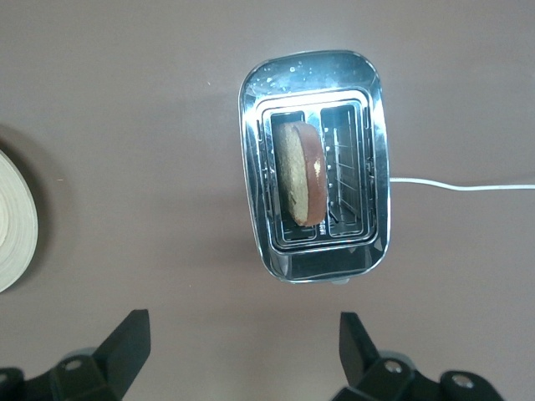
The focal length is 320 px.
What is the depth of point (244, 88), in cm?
33.1
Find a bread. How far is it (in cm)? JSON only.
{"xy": [299, 156], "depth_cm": 30.8}
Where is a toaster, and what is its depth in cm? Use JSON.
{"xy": [328, 91], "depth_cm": 32.9}
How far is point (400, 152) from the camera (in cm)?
52.4
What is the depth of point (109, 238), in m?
0.541
